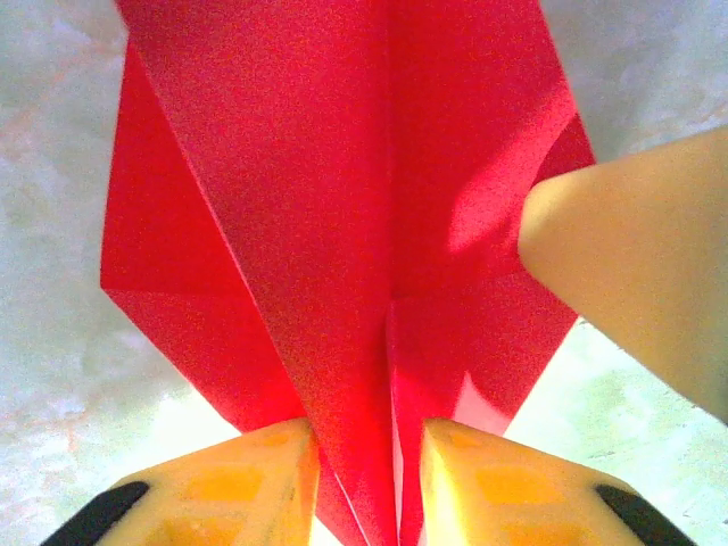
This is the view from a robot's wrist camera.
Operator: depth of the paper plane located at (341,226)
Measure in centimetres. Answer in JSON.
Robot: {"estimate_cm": 8.5}
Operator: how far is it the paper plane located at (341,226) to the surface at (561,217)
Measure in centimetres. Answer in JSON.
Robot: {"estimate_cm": 3.9}
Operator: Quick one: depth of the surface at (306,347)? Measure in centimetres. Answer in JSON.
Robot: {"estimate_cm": 8.2}
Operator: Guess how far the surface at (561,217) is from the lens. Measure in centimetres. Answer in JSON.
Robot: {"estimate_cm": 7.3}
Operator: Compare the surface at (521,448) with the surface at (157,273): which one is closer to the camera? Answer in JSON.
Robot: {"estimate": "surface at (521,448)"}
